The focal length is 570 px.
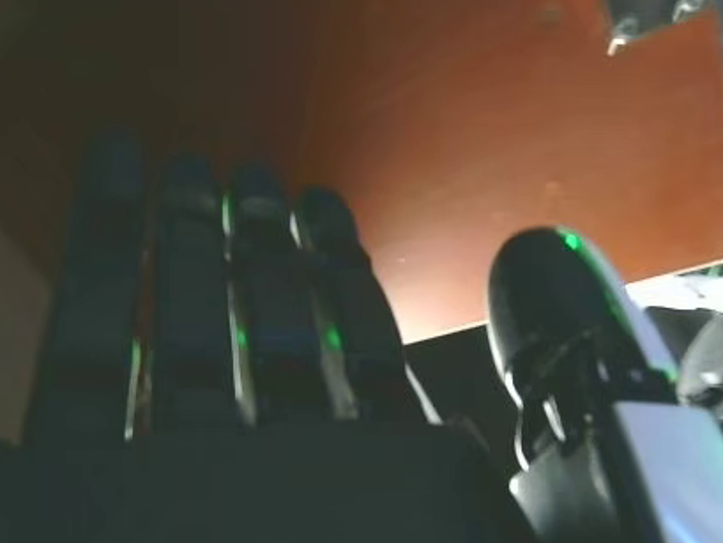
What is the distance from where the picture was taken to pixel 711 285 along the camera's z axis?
0.333m

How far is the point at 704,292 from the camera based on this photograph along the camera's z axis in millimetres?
338

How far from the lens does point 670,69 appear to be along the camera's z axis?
0.651ft

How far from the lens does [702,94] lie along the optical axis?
0.651ft
